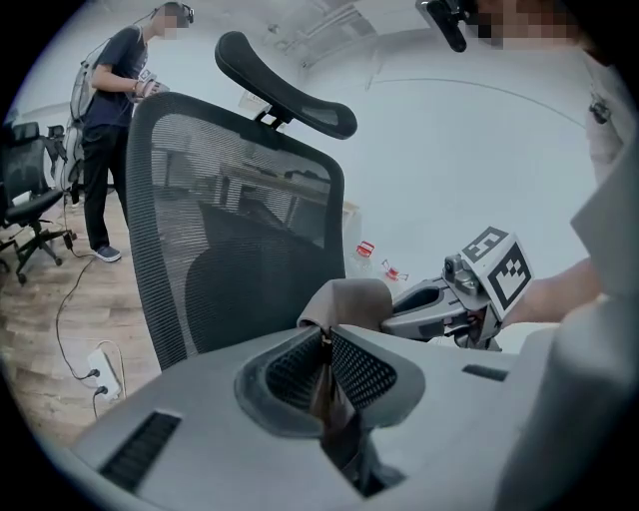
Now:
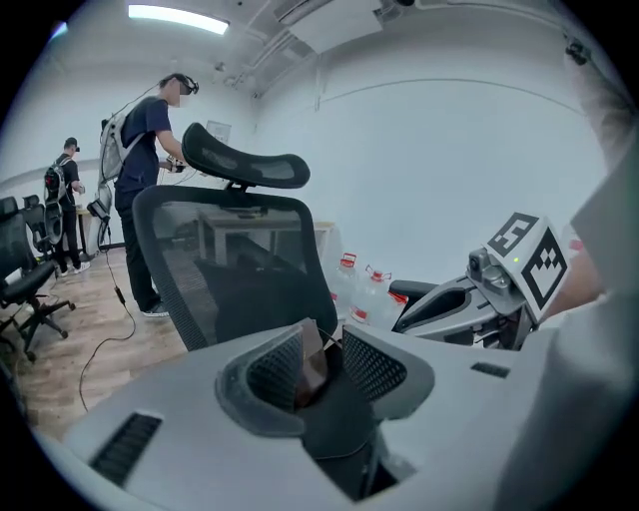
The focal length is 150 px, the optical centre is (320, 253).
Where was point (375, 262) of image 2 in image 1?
[394, 259]
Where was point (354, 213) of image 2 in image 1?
[384, 201]
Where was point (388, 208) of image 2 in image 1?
[422, 205]
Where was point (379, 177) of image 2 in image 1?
[420, 170]
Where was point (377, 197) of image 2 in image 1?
[413, 190]
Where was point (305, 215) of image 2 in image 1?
[336, 175]
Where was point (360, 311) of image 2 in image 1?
hidden
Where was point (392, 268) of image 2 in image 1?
[411, 271]
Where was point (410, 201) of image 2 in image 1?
[448, 203]
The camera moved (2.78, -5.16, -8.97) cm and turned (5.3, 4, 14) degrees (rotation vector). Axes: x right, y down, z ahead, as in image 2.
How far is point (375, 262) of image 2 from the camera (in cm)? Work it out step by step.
Same point in image 1: (394, 259)
Lens distortion: small
Corrected for the turn = (394, 259) rotated by (-5.3, -4, -14) degrees = (383, 256)
Disparity in x = 383 - 375 = 8 px, too small to triangulate
Depth by eye ~ 113.4 cm
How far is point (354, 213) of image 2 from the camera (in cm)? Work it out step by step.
Same point in image 1: (384, 201)
Lens distortion: small
Corrected for the turn = (384, 201) rotated by (-5.3, -4, -14) degrees = (358, 205)
Disparity in y = 205 - 213 = -8 px, too small to triangulate
Depth by eye ~ 121.3 cm
